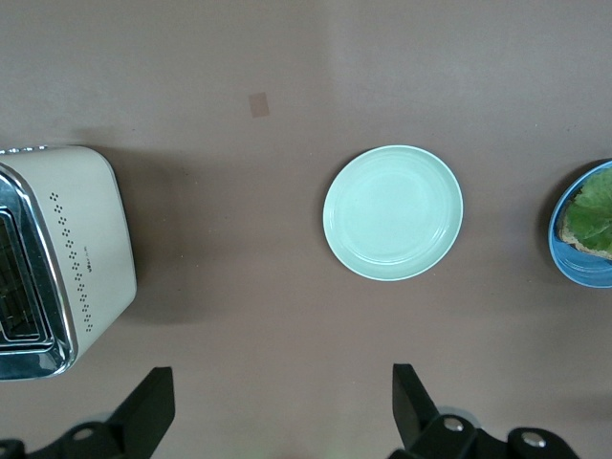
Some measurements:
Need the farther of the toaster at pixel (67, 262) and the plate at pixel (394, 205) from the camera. The farther one is the plate.
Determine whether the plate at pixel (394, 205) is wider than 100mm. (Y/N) Y
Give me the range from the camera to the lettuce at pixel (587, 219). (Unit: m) Roughly 0.528m.
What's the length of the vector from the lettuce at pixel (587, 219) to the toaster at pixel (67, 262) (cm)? Somewhere around 67.6cm.
